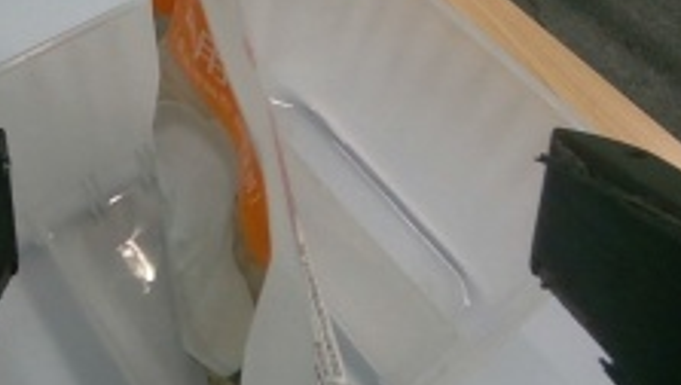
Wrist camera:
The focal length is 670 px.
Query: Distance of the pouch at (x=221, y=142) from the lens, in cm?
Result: 17.8 centimeters
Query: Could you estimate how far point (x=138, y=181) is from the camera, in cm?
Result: 26.3 centimeters
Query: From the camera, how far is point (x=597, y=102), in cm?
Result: 36.4 centimeters
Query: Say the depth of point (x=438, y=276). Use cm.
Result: 27.8 centimeters
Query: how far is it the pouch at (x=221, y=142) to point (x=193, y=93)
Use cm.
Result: 1.6 centimeters
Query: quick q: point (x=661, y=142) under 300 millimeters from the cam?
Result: no
